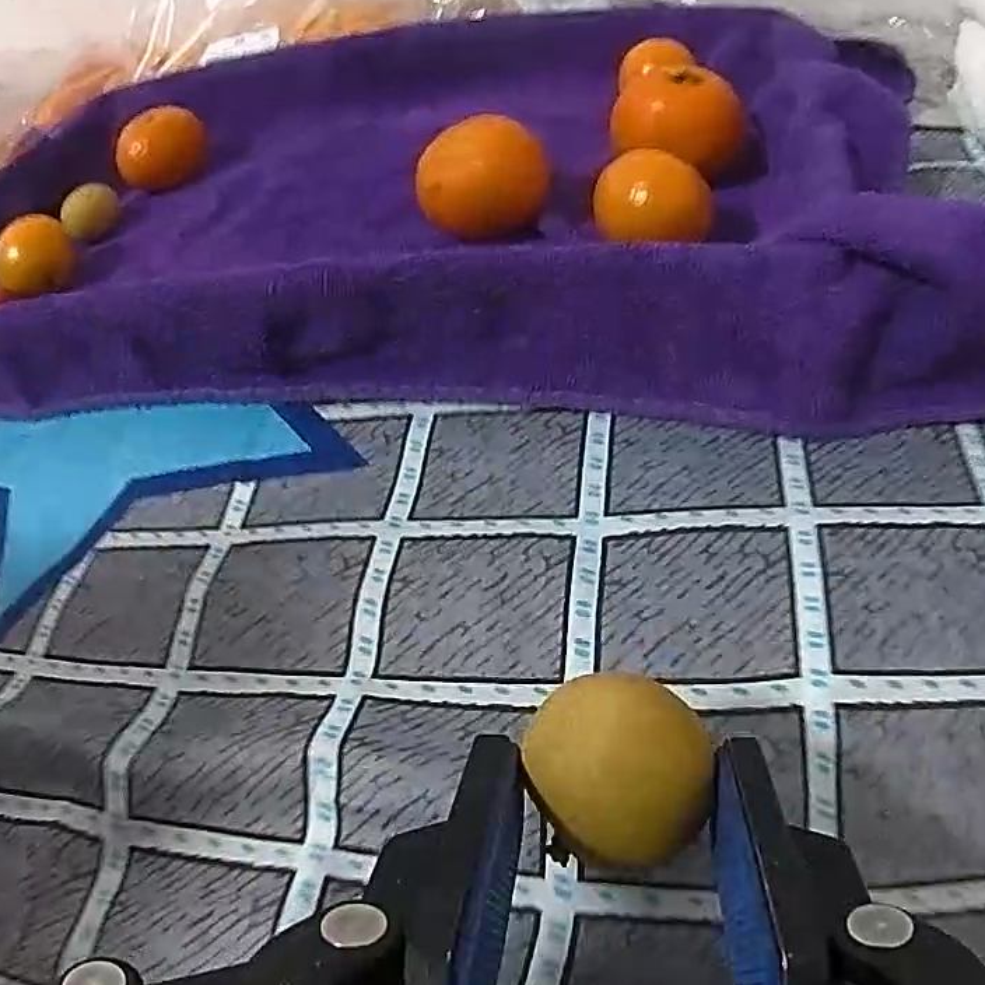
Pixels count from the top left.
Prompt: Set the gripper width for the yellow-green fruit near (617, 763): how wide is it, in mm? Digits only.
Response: 25

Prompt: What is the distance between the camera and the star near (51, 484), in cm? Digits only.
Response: 20.2

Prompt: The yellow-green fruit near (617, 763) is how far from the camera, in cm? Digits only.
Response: 10.7

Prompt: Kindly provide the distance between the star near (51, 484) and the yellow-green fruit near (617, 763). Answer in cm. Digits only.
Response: 18.8

